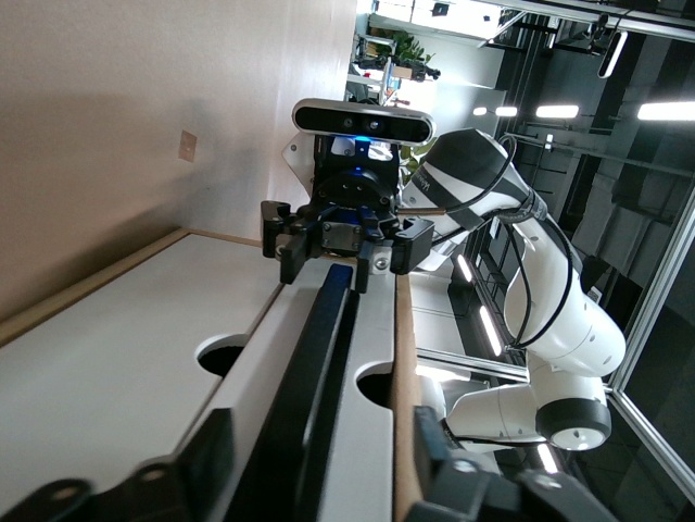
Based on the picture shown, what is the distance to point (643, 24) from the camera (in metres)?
1.163

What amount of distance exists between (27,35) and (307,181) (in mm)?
203

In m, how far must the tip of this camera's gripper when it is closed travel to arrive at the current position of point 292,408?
0.028

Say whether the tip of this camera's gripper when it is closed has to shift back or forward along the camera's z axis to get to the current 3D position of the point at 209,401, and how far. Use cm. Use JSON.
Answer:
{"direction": "forward", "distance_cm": 2.0}

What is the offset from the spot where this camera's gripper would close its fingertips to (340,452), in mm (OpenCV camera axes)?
(6, 11, 1)

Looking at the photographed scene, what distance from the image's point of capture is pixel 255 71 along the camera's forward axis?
19.57 inches

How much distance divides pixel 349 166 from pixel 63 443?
0.255m

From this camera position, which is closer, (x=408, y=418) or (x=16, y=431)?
(x=16, y=431)

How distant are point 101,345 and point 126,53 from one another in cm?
18.1

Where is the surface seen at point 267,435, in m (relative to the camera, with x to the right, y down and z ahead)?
(-0.026, 0.053, 0.132)

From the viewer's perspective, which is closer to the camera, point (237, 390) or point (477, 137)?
point (237, 390)

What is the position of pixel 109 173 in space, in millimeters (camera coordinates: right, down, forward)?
(-154, -59, 266)

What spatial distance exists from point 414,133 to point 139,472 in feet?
0.903

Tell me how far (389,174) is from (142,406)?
9.48 inches

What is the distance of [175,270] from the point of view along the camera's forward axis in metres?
0.299

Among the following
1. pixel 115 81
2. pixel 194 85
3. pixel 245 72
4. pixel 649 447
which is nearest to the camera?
pixel 115 81

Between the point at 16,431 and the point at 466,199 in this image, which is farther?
the point at 466,199

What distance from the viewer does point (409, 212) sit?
471 mm

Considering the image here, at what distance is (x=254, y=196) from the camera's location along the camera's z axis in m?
0.585

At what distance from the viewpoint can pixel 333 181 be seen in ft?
1.065

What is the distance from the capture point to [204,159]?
1.321ft

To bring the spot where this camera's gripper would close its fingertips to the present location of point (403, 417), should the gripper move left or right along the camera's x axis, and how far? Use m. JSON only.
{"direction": "right", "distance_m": 0.034}

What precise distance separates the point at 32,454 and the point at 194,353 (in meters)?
0.080

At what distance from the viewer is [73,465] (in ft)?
0.464

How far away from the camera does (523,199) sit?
0.508 m

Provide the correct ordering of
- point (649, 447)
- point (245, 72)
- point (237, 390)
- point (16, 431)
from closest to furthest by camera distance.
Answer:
point (16, 431), point (237, 390), point (245, 72), point (649, 447)

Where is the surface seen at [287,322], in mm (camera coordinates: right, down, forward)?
(-39, 34, 256)
